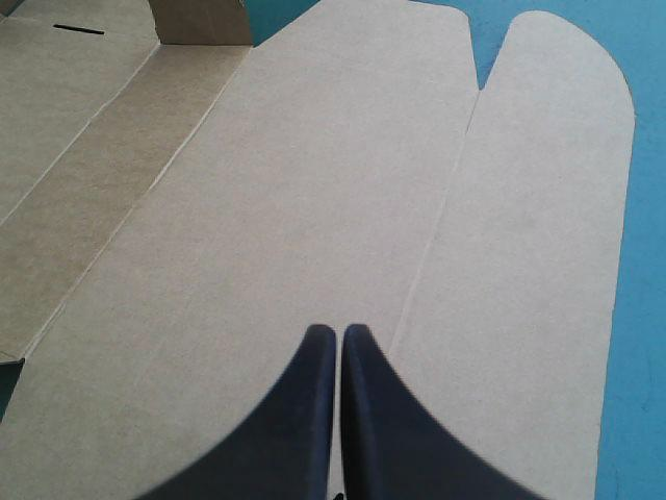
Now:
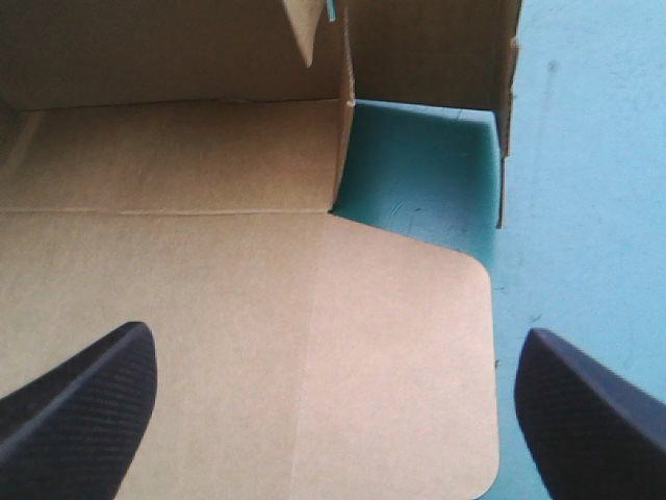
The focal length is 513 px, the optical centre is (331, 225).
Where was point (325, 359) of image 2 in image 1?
hidden
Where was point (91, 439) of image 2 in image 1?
on the gripper
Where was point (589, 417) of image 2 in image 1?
on the gripper
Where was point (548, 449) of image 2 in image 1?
on the gripper
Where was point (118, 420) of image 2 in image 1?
on the gripper
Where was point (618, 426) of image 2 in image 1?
on the gripper
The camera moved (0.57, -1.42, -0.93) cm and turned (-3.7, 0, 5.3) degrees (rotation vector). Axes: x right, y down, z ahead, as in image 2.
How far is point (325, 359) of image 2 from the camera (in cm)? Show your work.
In image 1: hidden, so can't triangulate
Depth by eye ≈ 27.6 cm
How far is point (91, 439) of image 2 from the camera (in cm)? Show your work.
In image 1: it moves with the camera, so can't triangulate
Depth by eye ≈ 9.3 cm
